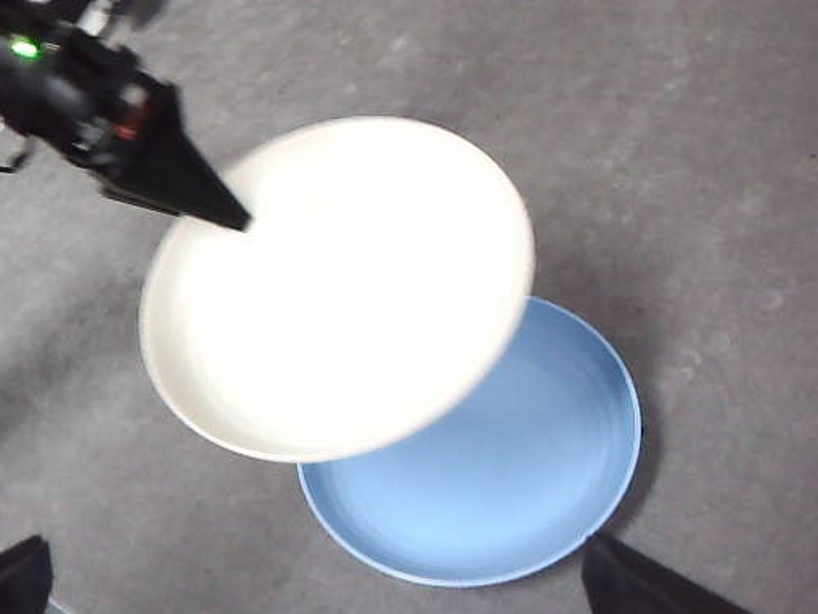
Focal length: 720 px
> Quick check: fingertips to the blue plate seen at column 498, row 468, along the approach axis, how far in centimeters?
27.6
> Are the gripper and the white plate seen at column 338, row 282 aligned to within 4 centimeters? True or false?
True.
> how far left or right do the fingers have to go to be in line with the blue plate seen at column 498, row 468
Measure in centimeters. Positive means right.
10.7
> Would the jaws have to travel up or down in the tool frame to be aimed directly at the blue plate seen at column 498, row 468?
down
